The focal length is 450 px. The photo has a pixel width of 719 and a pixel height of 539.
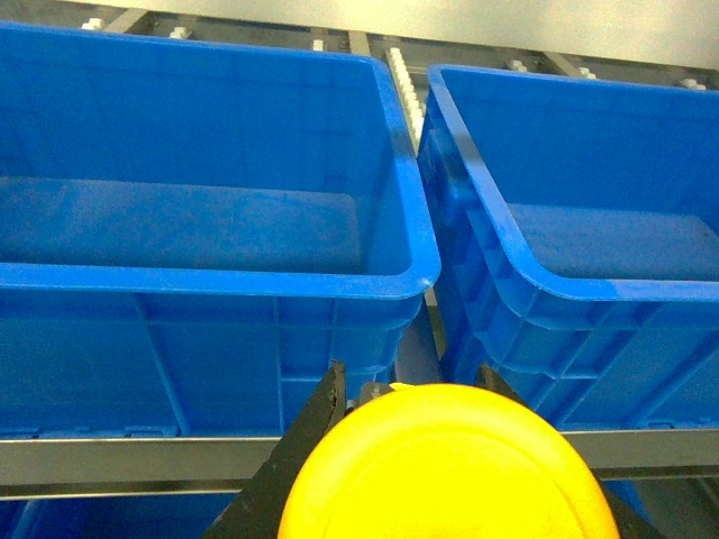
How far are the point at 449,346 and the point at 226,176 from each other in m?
0.324

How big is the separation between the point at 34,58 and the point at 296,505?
515mm

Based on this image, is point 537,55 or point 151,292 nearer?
point 151,292

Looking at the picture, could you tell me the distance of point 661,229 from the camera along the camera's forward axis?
578 millimetres

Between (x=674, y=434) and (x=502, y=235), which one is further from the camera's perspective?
(x=674, y=434)

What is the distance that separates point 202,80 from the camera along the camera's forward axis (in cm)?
43.3

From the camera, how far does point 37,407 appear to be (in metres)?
0.267

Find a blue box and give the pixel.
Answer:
(214,279)

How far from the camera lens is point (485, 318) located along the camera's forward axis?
291mm

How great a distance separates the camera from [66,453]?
0.950ft

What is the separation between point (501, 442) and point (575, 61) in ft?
3.829

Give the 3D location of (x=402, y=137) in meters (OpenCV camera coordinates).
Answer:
(0.024, -0.108, 0.337)

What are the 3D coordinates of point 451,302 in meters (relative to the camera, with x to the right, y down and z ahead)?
(0.065, 0.017, 0.365)

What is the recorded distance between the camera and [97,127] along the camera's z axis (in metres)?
0.460

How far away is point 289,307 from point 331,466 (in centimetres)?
12.8

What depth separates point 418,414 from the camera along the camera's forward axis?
76mm

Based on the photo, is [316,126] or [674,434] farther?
[316,126]

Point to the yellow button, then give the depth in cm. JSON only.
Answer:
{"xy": [449, 473], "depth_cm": 6.7}

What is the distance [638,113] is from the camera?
49.9cm
